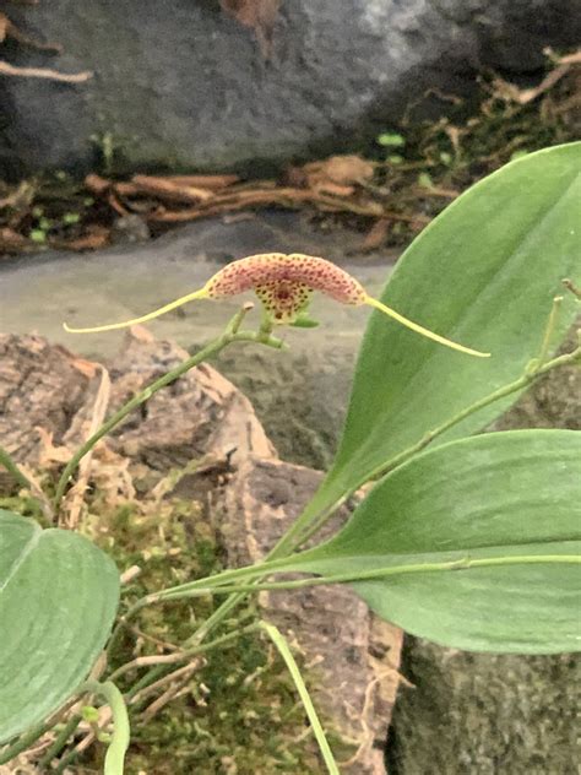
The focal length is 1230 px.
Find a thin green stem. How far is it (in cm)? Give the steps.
Pixel: (164, 383)
Endpoints: (54, 498), (262, 331)
Span in the image = √((262 − 54)² + (498 − 331)²) = 267 px
True span ≈ 4.7 cm
Depth = focal length × true span / span in the image = 1230 × 4.7 / 267 = 21.7 cm
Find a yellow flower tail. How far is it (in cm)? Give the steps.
Pixel: (142, 318)
Endpoints: (69, 332), (207, 294)
Span in the image = √((207 − 69)² + (332 − 294)²) = 143 px
True span ≈ 2.4 cm
Depth = focal length × true span / span in the image = 1230 × 2.4 / 143 = 20.6 cm
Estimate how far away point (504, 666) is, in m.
0.303
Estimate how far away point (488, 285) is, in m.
0.246
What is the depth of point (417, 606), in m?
0.223
